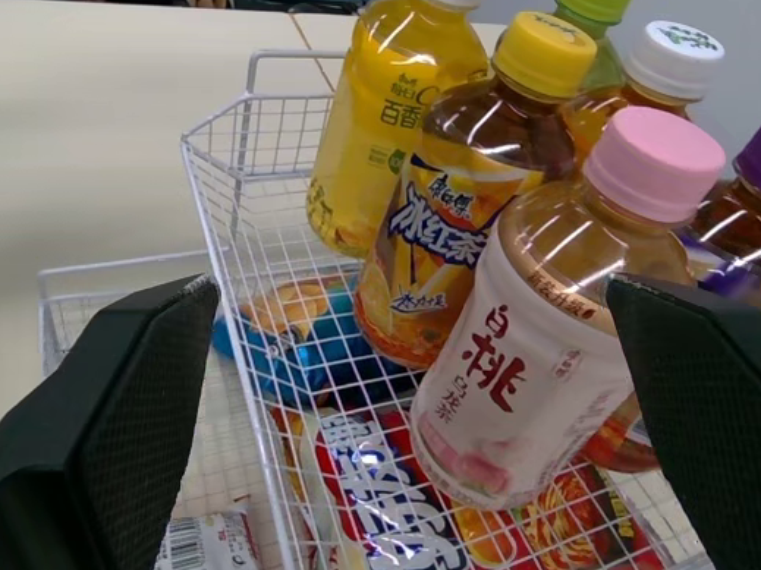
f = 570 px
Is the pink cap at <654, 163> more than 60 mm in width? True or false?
False.
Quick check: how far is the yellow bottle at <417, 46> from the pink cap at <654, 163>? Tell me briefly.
Best guess: 127 mm.
